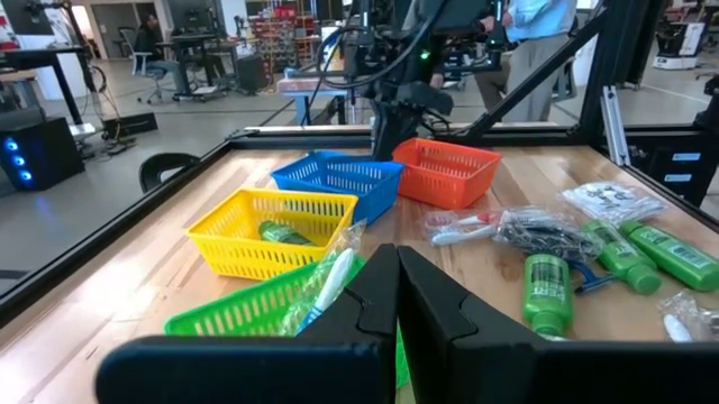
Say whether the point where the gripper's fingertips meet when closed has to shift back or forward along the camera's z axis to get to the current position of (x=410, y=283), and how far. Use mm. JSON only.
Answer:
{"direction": "back", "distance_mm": 30}

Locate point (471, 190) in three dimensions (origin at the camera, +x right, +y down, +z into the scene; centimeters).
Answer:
(14.3, -1.9, 47.5)

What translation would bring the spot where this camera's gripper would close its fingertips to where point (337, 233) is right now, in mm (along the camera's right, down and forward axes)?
(-32, 8, 225)

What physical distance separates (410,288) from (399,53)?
1.286 ft

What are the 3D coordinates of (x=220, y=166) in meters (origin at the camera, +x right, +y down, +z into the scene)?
(-0.264, -0.072, 0.679)

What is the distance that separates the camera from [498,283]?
0.351m

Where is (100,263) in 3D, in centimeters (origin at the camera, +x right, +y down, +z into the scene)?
(-29.7, 6.6, 41.0)

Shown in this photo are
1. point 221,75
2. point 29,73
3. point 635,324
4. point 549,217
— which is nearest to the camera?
point 635,324

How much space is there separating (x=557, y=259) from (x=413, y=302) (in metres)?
0.310

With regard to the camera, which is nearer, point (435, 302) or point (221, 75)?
point (435, 302)

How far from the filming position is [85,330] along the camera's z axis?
319 mm

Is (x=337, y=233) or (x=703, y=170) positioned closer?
(x=337, y=233)

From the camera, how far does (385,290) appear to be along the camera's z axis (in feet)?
0.244

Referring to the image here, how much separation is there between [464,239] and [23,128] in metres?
3.170

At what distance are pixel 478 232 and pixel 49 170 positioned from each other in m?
3.240

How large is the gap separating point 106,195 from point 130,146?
41.71 inches

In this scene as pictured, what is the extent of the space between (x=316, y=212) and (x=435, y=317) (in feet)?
1.181

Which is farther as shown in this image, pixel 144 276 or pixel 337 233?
pixel 144 276

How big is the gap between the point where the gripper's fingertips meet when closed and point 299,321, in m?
0.169

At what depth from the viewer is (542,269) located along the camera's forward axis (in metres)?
0.324

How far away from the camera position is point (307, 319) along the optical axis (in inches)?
9.99

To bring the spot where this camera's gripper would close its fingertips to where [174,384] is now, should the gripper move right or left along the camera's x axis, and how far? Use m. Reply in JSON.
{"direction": "left", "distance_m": 0.028}

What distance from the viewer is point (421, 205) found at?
1.648 feet

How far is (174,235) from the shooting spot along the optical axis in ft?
1.506

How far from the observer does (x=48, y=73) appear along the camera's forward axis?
3.331 metres

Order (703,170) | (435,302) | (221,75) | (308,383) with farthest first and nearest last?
(221,75) > (703,170) > (435,302) > (308,383)

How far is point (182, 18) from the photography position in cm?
381.1
